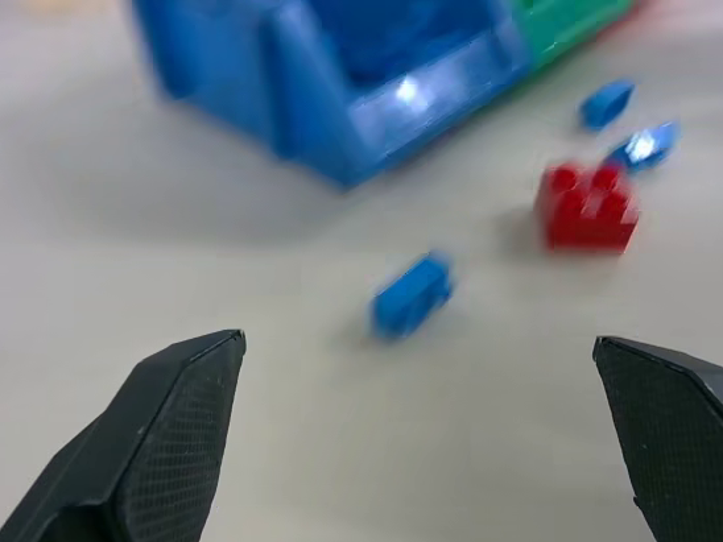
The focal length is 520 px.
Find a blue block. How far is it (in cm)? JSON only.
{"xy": [421, 290], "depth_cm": 17.5}
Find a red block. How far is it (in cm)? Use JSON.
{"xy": [586, 207], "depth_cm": 20.2}
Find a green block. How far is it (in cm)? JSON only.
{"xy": [571, 25], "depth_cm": 29.0}
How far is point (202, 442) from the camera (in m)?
0.078
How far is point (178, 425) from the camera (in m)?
0.069
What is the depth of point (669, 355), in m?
0.083
